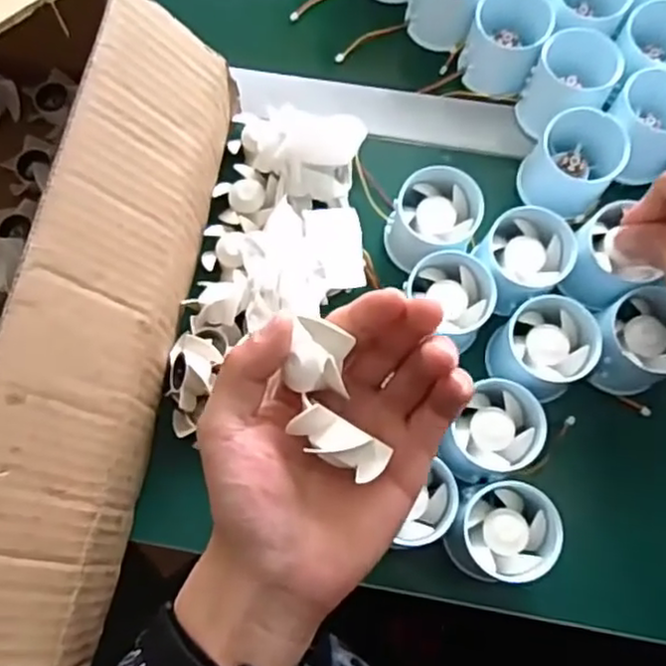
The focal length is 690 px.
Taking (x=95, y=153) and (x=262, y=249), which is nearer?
(x=95, y=153)

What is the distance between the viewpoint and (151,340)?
15.03 inches

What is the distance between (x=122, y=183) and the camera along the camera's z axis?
1.208 feet

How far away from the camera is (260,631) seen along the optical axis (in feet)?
0.962

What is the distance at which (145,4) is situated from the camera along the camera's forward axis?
0.389m

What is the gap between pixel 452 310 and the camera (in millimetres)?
415

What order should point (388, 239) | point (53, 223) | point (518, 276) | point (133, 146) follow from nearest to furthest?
point (53, 223), point (133, 146), point (518, 276), point (388, 239)

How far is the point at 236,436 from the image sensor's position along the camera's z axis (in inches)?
11.41

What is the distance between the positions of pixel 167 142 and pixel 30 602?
0.842 feet

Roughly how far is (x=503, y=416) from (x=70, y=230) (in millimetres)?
257

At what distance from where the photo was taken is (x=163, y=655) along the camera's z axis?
0.297 metres

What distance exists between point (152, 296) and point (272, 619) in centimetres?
18.5

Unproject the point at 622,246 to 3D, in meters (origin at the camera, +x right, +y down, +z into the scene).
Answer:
(0.167, -0.051, 0.415)

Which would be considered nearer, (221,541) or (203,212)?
(221,541)

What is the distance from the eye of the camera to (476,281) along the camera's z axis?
423 mm

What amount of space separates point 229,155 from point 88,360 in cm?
19.1

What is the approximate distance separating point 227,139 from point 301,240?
9.6cm

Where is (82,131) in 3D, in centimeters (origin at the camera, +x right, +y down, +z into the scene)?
(-13.3, -10.5, 35.2)

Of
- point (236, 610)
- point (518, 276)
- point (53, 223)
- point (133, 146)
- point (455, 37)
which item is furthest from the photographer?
point (455, 37)

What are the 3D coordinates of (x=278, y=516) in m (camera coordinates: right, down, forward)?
(-0.024, 0.078, 0.289)

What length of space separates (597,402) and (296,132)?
25.5cm

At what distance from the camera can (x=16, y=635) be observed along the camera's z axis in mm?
312

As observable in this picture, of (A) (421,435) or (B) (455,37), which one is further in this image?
(B) (455,37)
